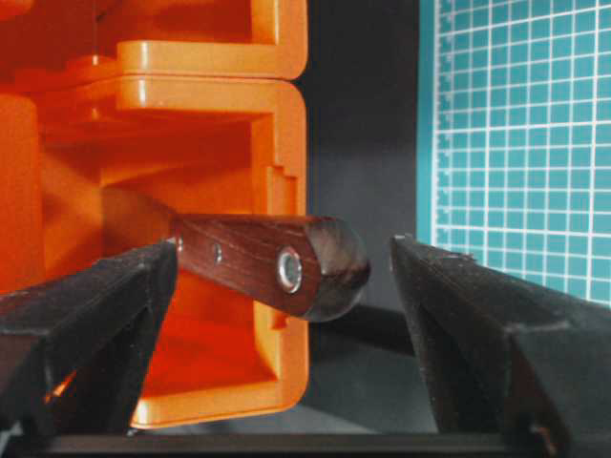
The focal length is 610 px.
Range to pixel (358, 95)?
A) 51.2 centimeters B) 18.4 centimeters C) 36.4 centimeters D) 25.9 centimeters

C)

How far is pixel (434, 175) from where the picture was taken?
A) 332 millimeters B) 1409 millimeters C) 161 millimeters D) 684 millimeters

A)

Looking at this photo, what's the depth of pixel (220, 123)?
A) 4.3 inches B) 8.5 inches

B)

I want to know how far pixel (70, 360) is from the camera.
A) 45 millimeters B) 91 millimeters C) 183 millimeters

B)

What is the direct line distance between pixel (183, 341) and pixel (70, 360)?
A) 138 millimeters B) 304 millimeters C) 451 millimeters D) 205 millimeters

A)

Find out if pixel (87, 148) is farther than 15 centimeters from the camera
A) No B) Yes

B)

